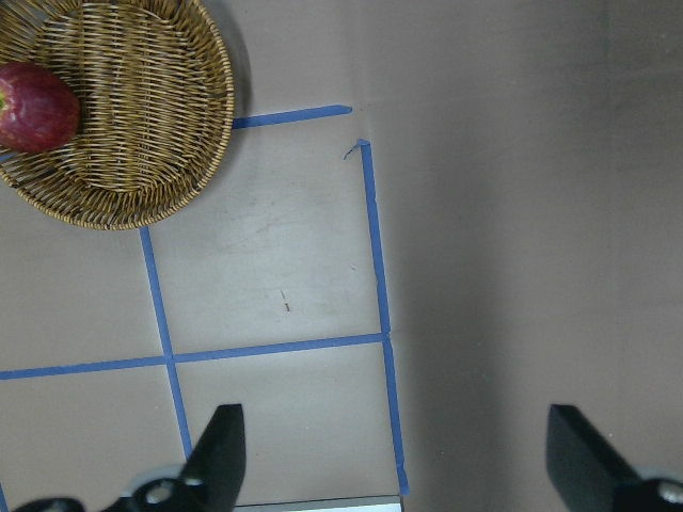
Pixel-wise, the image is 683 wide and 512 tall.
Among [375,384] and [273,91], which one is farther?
[375,384]

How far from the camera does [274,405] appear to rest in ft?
1.75

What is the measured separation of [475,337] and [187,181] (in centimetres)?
32.3

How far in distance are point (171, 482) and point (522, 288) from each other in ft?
1.48

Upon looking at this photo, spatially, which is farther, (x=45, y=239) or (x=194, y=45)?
(x=45, y=239)

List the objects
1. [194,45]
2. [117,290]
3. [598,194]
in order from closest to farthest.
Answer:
[194,45] → [598,194] → [117,290]

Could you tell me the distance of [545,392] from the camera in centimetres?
52.3

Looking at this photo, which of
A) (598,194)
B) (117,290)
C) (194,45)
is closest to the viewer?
(194,45)

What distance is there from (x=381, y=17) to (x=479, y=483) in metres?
0.49

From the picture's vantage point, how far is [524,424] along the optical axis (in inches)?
20.88

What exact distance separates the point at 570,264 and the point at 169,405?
17.55 inches

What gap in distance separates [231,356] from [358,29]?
347 mm

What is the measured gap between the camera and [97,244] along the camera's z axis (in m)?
0.50

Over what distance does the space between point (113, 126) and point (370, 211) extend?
258mm

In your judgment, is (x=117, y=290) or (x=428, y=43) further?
(x=117, y=290)

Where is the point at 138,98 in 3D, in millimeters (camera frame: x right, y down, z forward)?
(-199, -147, 466)

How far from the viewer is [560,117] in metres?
0.47

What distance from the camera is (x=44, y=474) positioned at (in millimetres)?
565

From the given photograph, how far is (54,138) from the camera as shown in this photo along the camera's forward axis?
0.44 metres

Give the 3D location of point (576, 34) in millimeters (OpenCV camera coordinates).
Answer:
(204, -200, 449)

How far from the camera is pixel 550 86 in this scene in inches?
18.10

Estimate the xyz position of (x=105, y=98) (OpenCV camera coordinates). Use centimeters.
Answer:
(-23.1, -14.7, 46.6)

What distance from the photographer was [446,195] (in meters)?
0.48
